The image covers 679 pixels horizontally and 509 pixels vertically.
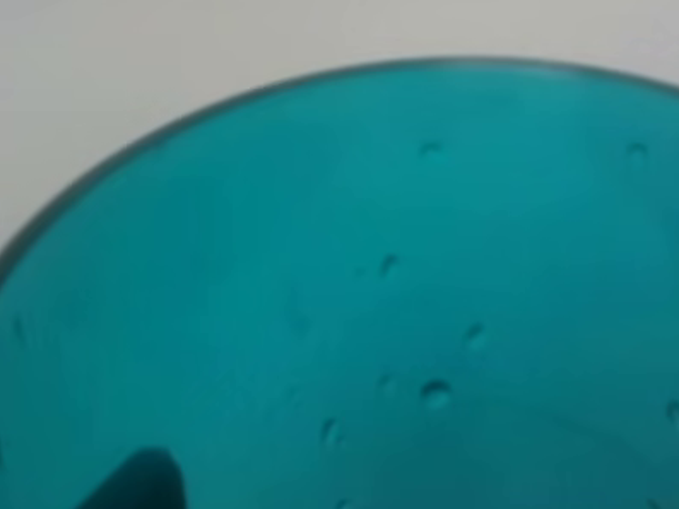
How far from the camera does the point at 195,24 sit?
1.202 feet

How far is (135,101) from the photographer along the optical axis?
1.085 ft

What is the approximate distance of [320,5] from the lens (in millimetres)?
370

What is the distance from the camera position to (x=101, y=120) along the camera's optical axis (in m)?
0.323

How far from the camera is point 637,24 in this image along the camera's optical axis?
0.340m

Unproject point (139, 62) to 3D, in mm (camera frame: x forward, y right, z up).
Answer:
(350, -66, 64)

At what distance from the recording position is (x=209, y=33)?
0.361 m

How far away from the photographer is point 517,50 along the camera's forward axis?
1.097 ft

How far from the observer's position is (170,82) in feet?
1.106

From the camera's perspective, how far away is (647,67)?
1.047ft
